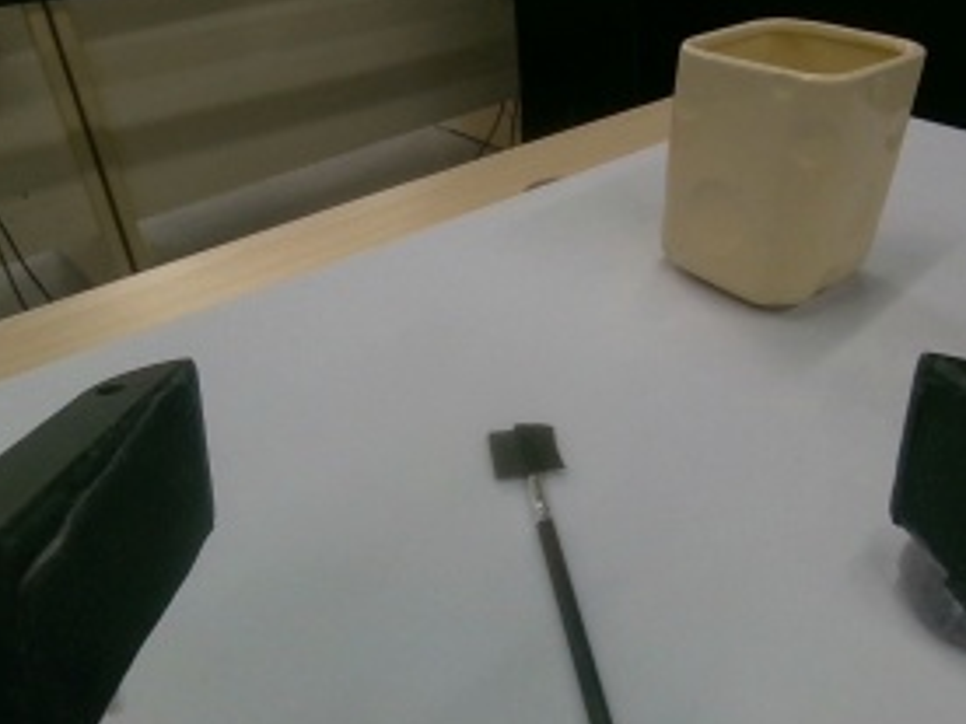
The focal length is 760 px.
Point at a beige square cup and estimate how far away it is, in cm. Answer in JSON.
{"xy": [799, 85], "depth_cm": 28.7}
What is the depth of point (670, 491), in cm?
26.4
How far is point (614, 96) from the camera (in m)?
1.284
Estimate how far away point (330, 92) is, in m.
1.571
